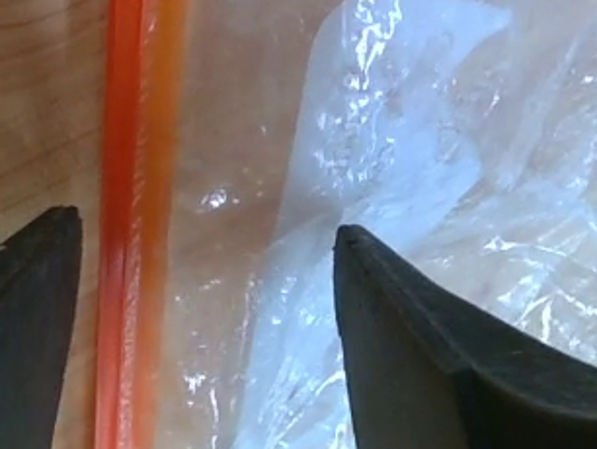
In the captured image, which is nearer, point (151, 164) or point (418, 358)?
point (418, 358)

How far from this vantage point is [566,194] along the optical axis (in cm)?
22.6

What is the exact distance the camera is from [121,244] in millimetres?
160

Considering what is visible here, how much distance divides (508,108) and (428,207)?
33 mm

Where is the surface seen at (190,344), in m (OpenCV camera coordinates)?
(-0.026, 0.028, 0.185)

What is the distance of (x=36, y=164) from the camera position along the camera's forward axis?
0.14 meters

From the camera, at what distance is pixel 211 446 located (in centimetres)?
20.4

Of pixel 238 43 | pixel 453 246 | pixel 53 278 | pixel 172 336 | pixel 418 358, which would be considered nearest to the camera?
pixel 418 358

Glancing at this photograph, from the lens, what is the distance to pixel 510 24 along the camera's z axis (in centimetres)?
19.0

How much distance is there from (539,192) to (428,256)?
0.04 metres

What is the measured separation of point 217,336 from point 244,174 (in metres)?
0.04

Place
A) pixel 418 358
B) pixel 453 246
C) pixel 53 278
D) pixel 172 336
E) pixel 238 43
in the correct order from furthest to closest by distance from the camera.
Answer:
pixel 453 246, pixel 172 336, pixel 238 43, pixel 53 278, pixel 418 358

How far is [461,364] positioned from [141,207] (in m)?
0.09

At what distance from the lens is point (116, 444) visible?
182 millimetres

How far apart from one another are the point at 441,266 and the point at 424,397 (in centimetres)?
12.8

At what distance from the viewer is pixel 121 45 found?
14.0cm

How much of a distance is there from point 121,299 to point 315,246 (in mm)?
50

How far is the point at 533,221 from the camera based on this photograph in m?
0.22

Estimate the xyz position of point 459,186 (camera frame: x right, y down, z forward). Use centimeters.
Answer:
(4.1, -1.0, 20.3)

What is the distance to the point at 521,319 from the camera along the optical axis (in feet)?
0.79

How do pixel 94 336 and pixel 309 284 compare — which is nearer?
pixel 94 336

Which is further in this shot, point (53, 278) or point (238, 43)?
point (238, 43)

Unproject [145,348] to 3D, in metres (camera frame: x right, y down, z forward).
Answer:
(-0.035, 0.028, 0.176)
